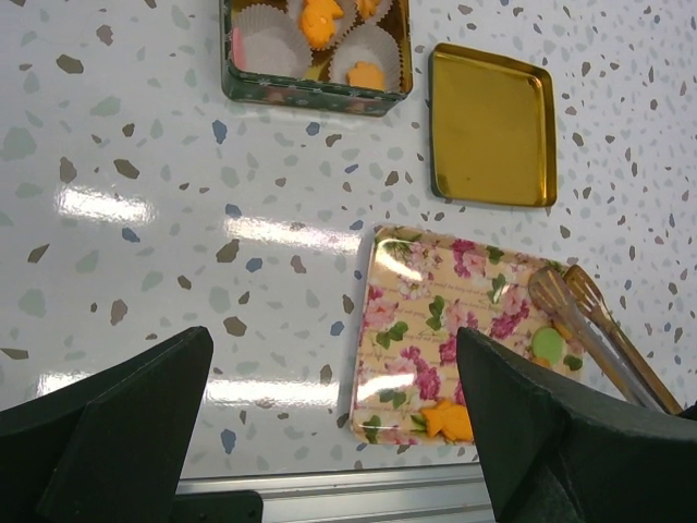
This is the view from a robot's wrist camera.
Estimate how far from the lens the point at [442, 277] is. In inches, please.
~18.0 inches.

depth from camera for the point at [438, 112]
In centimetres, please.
~47.2 centimetres.

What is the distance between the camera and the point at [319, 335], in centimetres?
~40.7 centimetres.

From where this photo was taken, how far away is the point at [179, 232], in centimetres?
~36.4 centimetres.

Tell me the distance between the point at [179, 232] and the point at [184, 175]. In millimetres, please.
~50 millimetres.

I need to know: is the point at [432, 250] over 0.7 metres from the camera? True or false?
False.

